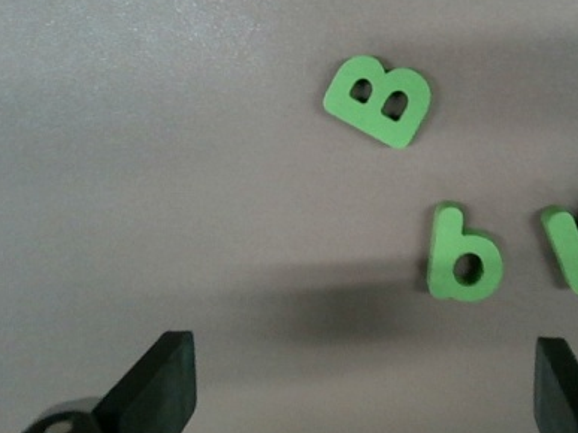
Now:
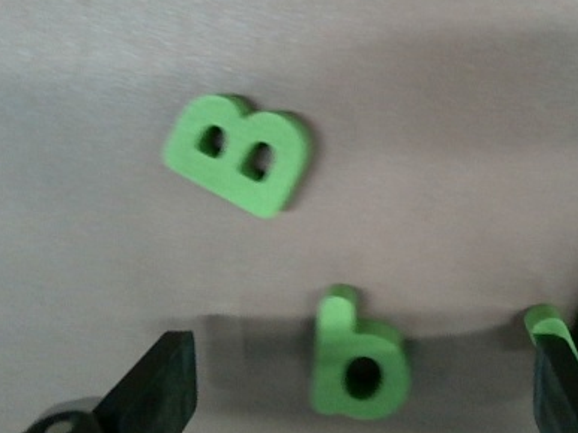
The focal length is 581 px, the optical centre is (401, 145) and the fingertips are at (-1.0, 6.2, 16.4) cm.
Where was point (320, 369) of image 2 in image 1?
[436, 264]
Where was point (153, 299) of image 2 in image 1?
[319, 211]
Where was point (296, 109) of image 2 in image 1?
[420, 67]
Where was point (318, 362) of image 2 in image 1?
[435, 259]
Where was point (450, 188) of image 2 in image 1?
[529, 126]
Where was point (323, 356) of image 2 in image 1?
[438, 254]
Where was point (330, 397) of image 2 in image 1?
[444, 285]
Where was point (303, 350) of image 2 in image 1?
[424, 248]
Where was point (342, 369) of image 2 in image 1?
[453, 263]
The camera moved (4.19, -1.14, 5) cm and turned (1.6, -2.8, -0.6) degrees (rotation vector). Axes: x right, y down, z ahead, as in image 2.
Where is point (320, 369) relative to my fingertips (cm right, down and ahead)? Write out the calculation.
Same point in image 1: (436, 264)
Lens distortion: small
With the camera's turn undone = (436, 264) rotated by (-1.6, 2.8, 0.6) degrees = (464, 282)
Shift in x = 464 - 320 = 144 px
Pixels from centre = 464 - 401 = 63 px
Depth = (focal length · move right - pixels from centre · move ahead) / shift = (581 · 4.19 - 63 · 5) / 144 = (2434.39 - 315) / 144 = 2119.39 / 144 = 14.7 cm
Right of the camera = (x - centre x) · depth / focal length = (320 - 401) · 14.7 / 581 = -2.0 cm
Down from the camera = (y - centre y) · depth / focal length = (369 - 145) · 14.7 / 581 = 5.7 cm
From the fingertips = (right, down, depth) - fingertips = (-2.0, 5.7, 14.7) - (-1.0, 6.2, 16.4) = (-1.0, -0.5, -1.7) cm
Between the fingers? yes
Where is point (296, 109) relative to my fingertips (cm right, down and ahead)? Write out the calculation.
Same point in image 1: (420, 67)
Lens distortion: small
With the camera's turn undone = (420, 67) rotated by (-1.6, 2.8, 0.6) degrees = (449, 84)
Shift in x = 449 - 296 = 153 px
Pixels from centre = 449 - 401 = 48 px
Depth = (focal length · move right - pixels from centre · move ahead) / shift = (581 · 4.19 - 48 · 5) / 153 = (2434.39 - 240) / 153 = 2194.39 / 153 = 14.3 cm
Right of the camera = (x - centre x) · depth / focal length = (296 - 401) · 14.3 / 581 = -2.6 cm
Down from the camera = (y - centre y) · depth / focal length = (109 - 145) · 14.3 / 581 = -0.9 cm
From the fingertips = (right, down, depth) - fingertips = (-2.6, -0.9, 14.3) - (-1.0, 6.2, 16.4) = (-1.6, -7.1, -2.1) cm
Between the fingers? no
